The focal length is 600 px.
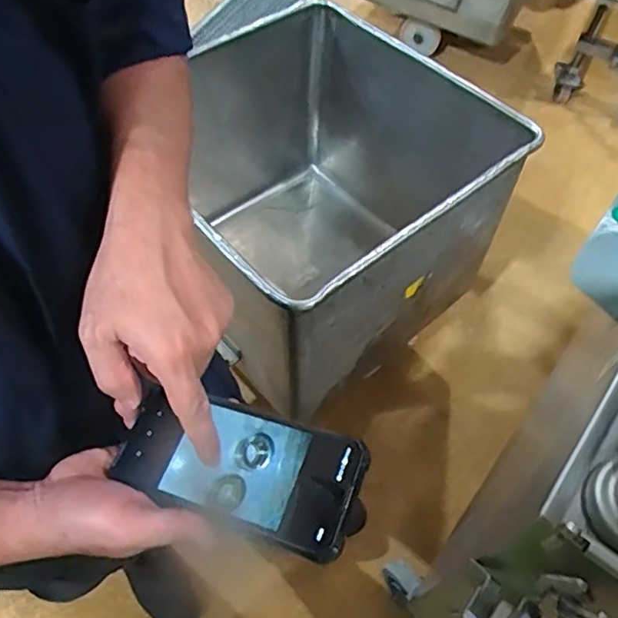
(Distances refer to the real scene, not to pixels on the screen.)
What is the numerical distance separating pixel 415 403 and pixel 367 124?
2.517ft

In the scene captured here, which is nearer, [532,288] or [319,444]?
[319,444]

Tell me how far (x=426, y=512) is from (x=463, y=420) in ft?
0.918

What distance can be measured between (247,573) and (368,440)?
430mm

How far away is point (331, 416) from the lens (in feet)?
5.075

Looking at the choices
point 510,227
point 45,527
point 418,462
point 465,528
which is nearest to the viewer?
point 45,527

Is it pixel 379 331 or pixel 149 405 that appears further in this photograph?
pixel 379 331

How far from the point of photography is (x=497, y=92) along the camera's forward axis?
8.509ft

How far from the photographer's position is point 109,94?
436mm

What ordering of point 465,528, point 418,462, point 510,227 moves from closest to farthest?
point 465,528 → point 418,462 → point 510,227

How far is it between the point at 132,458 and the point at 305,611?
1.074 meters

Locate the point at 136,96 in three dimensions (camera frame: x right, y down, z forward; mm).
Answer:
(-131, -161, 455)

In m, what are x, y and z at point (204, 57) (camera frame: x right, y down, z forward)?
(-0.245, -0.593, 1.411)

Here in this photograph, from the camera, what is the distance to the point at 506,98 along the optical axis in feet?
8.552

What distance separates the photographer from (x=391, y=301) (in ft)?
3.839

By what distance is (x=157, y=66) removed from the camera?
47.9cm

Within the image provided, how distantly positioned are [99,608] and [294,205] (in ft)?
4.097

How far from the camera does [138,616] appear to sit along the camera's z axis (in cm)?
132.1

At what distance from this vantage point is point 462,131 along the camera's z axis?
1.441 m

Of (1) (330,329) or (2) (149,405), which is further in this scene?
(1) (330,329)

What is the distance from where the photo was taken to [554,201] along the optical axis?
7.732 ft

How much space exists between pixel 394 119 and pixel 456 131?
0.627 feet

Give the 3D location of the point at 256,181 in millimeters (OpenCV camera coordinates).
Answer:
(-163, -394, 1856)
